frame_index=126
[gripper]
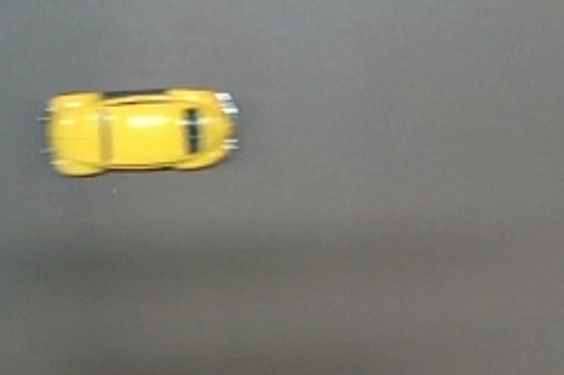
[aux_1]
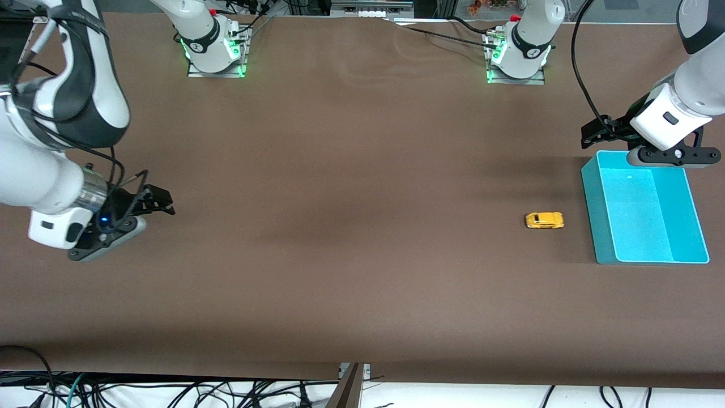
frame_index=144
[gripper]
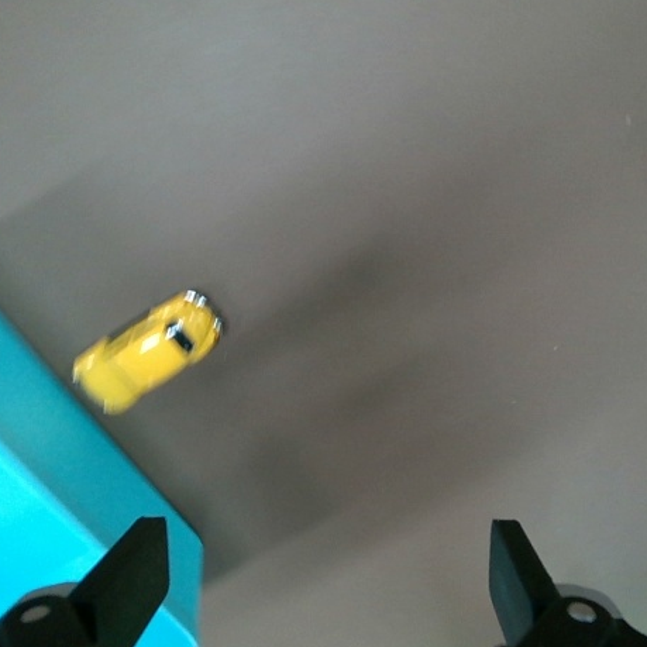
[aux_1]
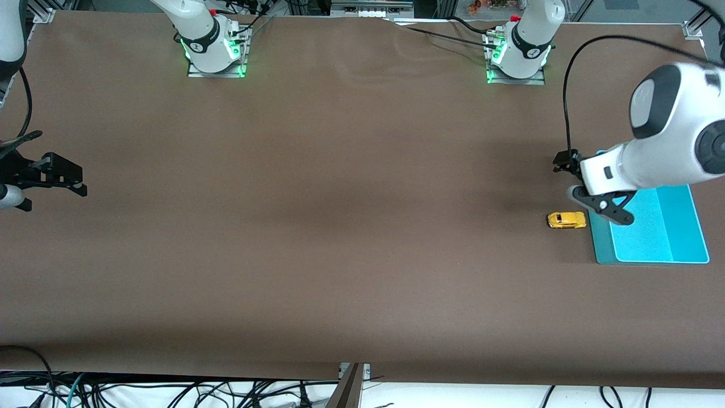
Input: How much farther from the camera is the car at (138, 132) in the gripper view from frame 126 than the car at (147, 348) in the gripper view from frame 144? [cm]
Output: 10.7 centimetres
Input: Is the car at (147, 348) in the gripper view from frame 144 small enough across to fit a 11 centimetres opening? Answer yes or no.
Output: yes
